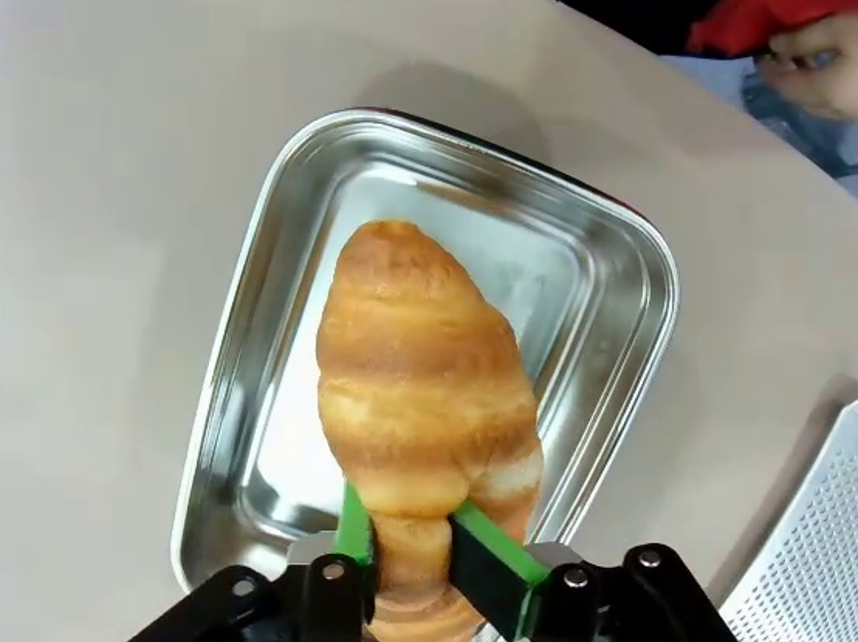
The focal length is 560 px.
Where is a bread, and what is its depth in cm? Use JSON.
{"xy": [426, 399], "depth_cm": 11.5}
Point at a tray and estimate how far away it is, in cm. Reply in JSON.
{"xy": [567, 260], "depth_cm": 20.4}
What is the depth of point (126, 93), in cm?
19.1
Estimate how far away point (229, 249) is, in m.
0.207
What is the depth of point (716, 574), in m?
0.248
